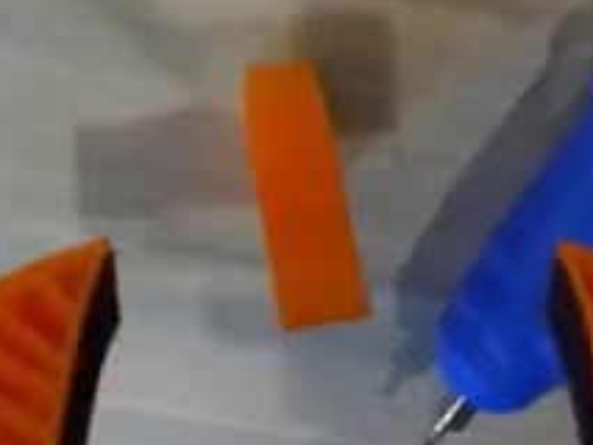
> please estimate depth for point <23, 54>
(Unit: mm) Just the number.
287
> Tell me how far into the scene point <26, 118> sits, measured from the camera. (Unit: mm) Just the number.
293
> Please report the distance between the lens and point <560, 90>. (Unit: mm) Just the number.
303
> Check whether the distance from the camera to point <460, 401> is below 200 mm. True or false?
false
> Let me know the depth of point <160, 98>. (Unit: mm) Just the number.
294
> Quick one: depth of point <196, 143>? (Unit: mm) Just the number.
299
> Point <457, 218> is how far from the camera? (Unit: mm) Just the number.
314
